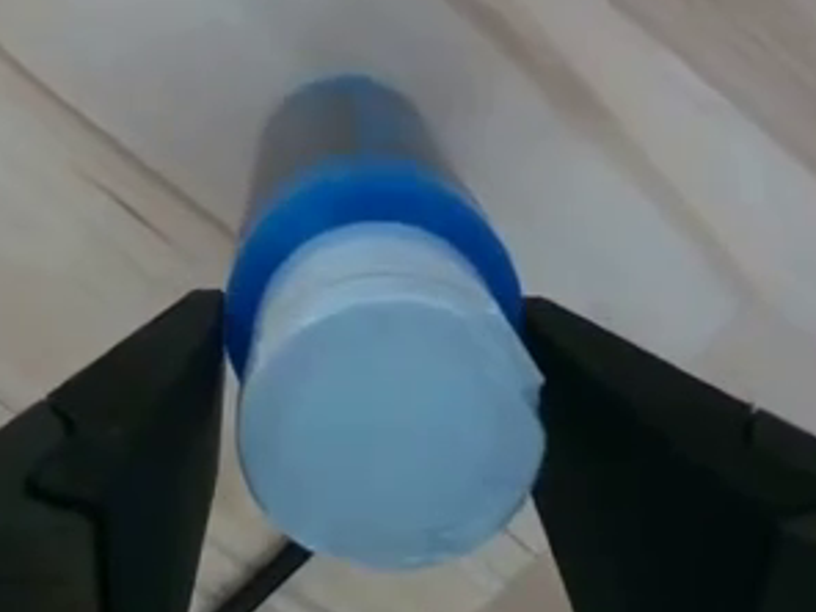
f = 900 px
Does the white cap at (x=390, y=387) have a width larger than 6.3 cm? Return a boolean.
False
